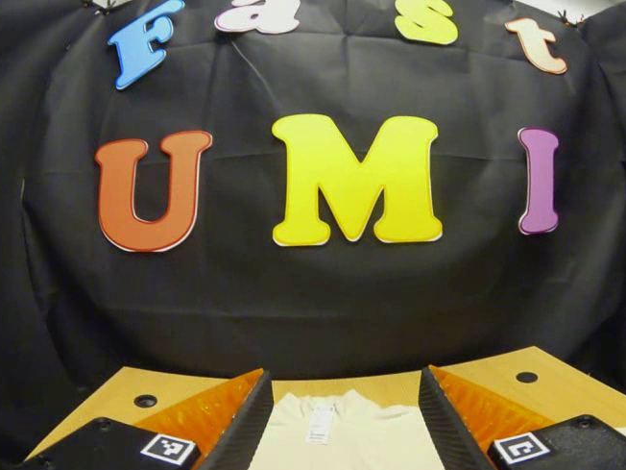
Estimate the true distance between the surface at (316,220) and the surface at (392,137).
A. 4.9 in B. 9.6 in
B.
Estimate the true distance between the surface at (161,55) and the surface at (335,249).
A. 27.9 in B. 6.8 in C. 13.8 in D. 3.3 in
A.
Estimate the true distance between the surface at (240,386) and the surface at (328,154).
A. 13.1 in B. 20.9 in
B.
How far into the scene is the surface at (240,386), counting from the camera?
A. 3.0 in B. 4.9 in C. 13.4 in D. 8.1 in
B.
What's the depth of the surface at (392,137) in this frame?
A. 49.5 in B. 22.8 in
B.
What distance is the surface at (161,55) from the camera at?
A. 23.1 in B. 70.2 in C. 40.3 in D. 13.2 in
A.
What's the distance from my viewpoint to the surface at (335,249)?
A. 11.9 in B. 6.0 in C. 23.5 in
C.
